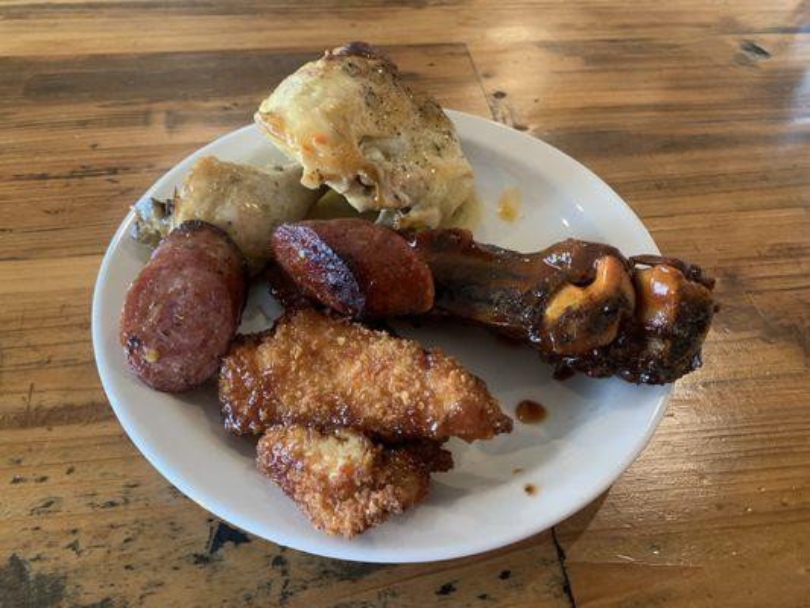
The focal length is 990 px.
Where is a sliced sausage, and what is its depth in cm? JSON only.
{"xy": [184, 307], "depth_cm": 38.0}
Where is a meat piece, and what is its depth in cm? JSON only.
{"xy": [578, 303], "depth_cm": 39.2}
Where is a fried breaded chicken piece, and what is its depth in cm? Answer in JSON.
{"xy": [350, 382], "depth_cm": 38.0}
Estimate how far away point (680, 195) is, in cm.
55.2
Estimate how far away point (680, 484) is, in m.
0.412
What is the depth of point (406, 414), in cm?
37.0
